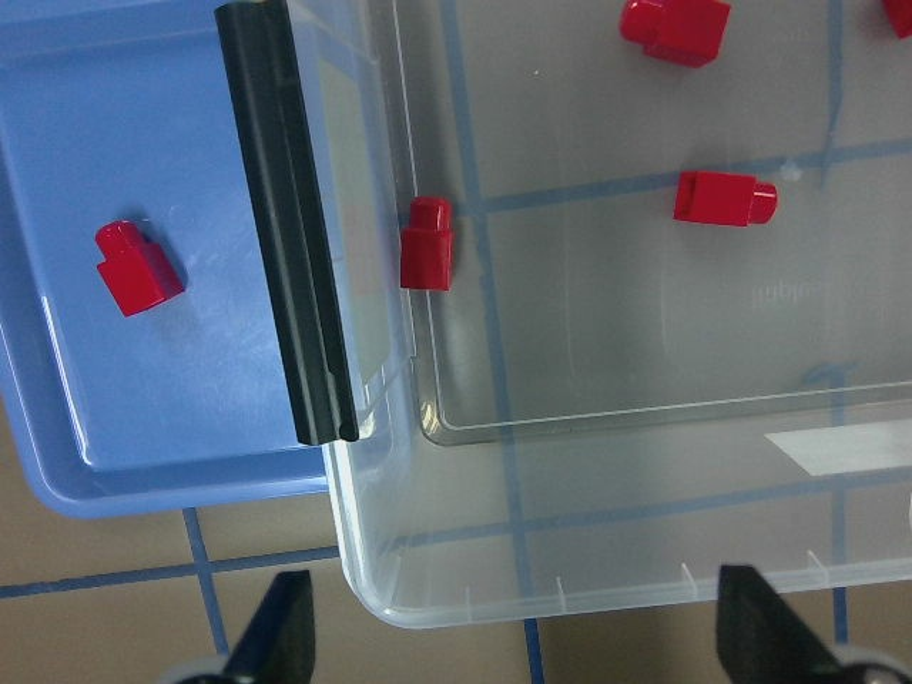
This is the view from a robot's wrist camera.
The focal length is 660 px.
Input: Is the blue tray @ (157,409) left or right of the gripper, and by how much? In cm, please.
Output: Left: 22.7 cm
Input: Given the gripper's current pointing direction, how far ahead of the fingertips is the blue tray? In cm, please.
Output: Approx. 30.1 cm
